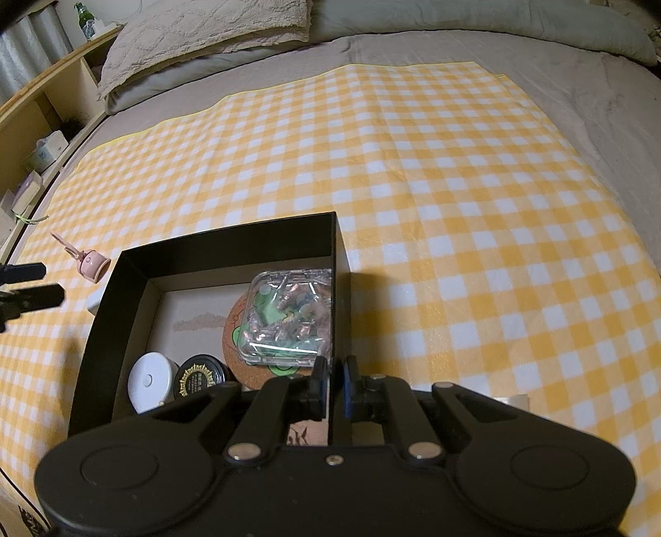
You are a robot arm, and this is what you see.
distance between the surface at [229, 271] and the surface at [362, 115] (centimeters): 28
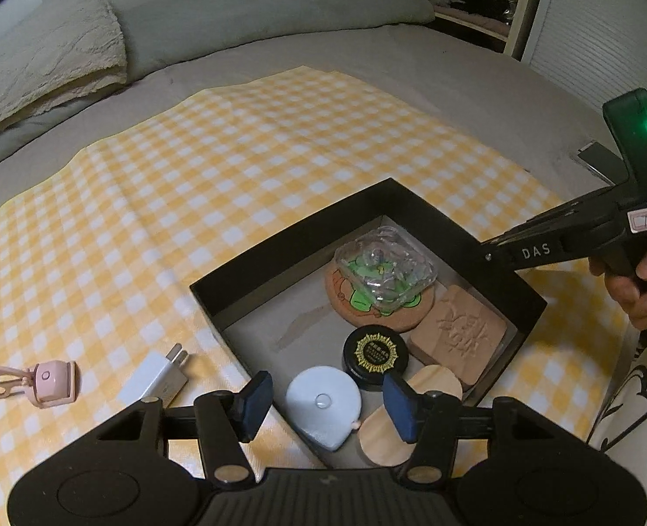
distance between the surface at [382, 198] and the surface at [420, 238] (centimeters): 5
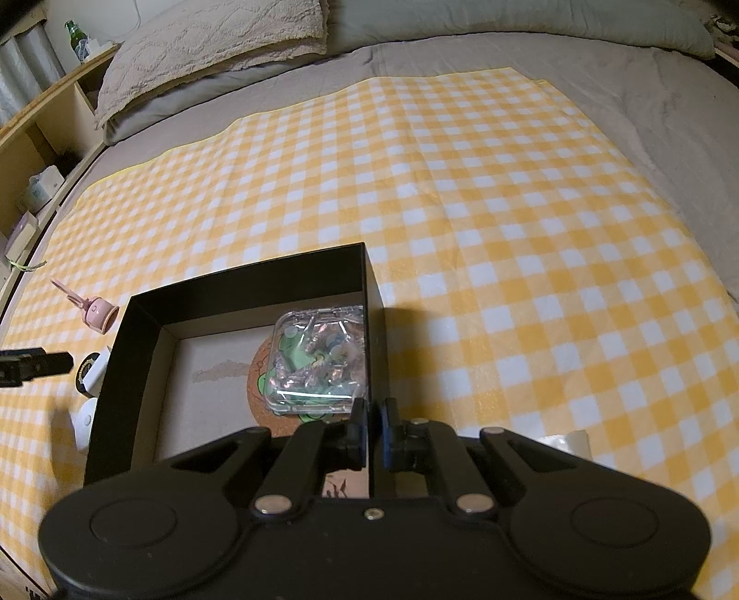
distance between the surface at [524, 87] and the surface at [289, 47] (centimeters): 55
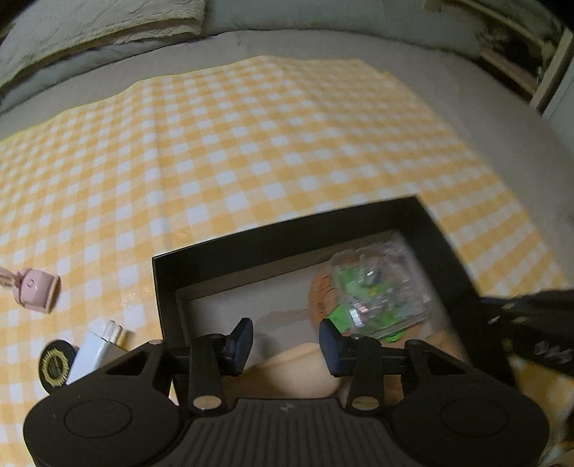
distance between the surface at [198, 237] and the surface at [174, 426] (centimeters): 20
